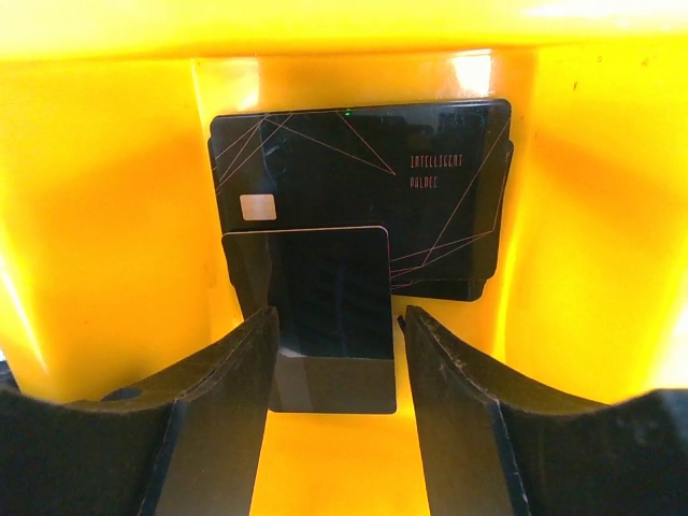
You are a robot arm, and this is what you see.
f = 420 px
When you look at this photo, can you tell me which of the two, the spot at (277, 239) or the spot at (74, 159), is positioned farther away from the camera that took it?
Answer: The spot at (277, 239)
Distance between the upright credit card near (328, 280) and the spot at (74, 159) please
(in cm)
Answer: 8.3 cm
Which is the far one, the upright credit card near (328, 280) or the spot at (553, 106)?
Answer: The upright credit card near (328, 280)
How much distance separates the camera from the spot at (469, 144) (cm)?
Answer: 12.2 cm
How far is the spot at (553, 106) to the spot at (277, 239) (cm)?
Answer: 9.0 cm
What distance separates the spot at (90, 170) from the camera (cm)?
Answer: 9.1 cm
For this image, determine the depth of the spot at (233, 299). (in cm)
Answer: 15.5 cm
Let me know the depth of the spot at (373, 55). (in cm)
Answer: 11.7 cm
